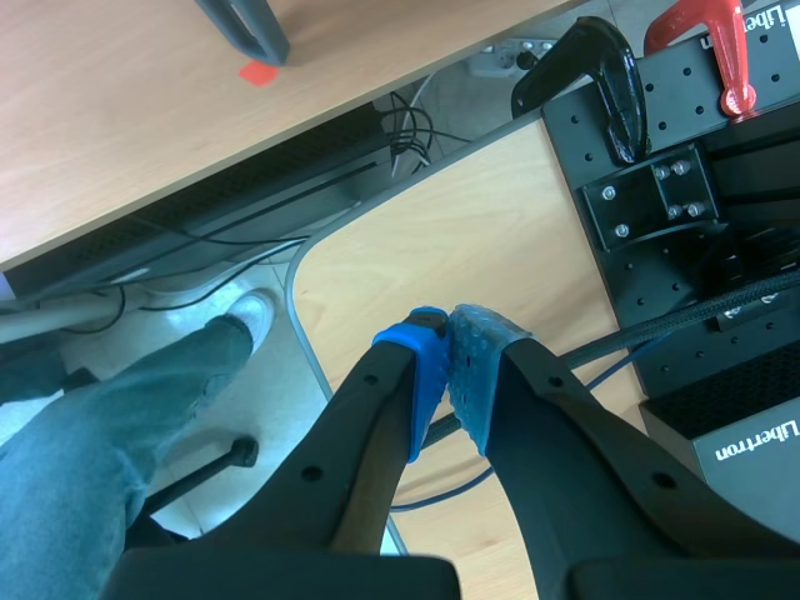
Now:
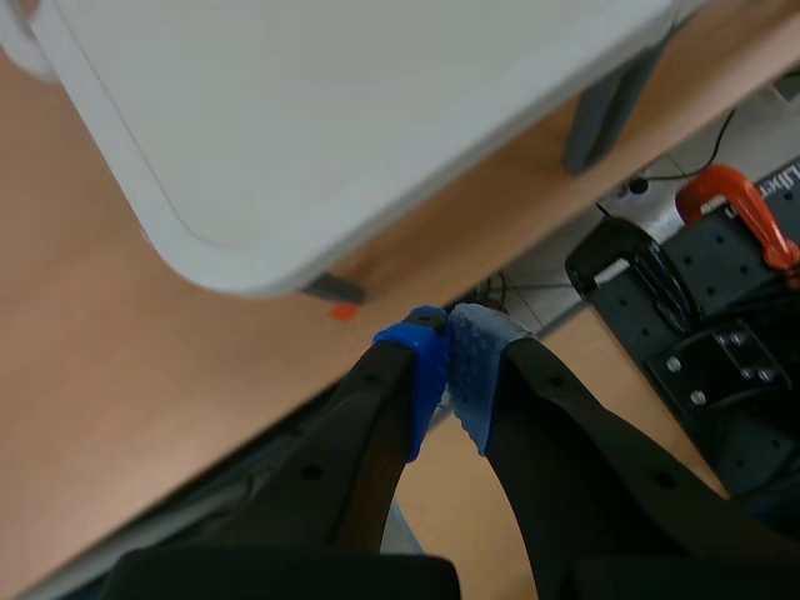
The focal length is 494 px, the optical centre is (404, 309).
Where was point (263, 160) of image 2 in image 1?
out of view
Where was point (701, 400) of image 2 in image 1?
[624, 233]
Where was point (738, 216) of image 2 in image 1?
[711, 49]
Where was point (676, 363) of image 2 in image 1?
[612, 191]
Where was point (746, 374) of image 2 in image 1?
[673, 213]
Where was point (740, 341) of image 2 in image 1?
[684, 170]
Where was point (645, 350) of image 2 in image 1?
[583, 177]
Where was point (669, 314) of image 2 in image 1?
[617, 140]
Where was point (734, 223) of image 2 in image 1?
[705, 56]
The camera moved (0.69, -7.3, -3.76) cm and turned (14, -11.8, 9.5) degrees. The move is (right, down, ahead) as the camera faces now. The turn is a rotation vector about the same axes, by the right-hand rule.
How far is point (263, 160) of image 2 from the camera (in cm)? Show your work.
Same point in image 1: out of view, so can't triangulate
Depth by eye: about 24.5 cm
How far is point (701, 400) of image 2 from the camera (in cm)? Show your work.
Same point in image 1: (624, 233)
Lens distortion: small
Corrected for the turn = (624, 233) rotated by (-14, 11.8, -9.5) degrees = (747, 304)
Parallax in y = 304 - 400 = -96 px
Pixels from centre = 304 - 309 = -5 px
Depth = (focal length * move down - pixels from centre * move ahead) / parallax = (494 * (-7.3) - (-5) * (-3.76)) / (-96) = (-3606.2 - 18.8) / (-96) = -3625 / (-96) = 37.8 cm
